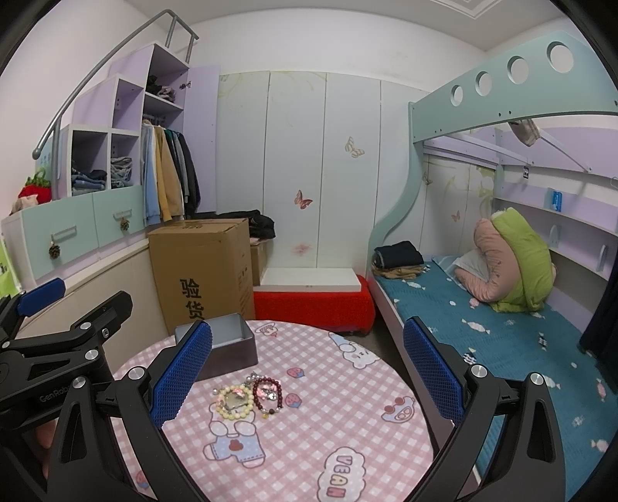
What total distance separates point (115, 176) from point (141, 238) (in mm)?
368

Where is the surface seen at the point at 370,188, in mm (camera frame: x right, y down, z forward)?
(465, -487, 1605)

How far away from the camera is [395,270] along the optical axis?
1.478 m

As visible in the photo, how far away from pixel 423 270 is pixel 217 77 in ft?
6.769

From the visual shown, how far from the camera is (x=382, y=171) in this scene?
1.563m

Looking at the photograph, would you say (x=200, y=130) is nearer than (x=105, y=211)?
No

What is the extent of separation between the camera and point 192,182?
1401 mm

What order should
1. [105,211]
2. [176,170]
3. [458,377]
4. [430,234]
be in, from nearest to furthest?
1. [458,377]
2. [105,211]
3. [176,170]
4. [430,234]

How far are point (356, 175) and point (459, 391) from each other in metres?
1.671

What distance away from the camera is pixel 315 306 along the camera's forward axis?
4.847 ft

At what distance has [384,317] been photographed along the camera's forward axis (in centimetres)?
132.2

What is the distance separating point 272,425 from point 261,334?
0.796 feet

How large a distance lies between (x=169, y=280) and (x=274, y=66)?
1.587 metres

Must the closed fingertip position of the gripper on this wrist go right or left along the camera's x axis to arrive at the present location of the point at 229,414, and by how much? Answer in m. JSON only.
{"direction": "left", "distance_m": 0.119}

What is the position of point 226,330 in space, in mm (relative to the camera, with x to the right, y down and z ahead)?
(-164, 154, 467)

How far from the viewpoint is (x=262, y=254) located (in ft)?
5.050

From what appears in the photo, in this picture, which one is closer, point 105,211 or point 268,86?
point 105,211

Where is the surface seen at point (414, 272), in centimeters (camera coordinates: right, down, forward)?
(73.3, 10.3, 148.2)

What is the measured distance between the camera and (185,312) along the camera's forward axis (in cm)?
109.1

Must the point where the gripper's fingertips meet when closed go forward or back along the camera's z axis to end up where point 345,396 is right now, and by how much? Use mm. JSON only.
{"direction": "forward", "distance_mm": 217}

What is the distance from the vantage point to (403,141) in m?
1.482

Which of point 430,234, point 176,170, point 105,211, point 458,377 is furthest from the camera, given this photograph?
point 430,234

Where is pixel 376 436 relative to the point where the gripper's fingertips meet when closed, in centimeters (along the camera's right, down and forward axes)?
(10.3, 22.4, 13.5)

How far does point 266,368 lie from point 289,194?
1376mm

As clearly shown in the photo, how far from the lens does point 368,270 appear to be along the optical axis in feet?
5.708

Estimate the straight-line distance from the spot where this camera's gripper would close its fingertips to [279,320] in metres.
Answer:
1.430

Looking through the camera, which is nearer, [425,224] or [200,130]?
[200,130]
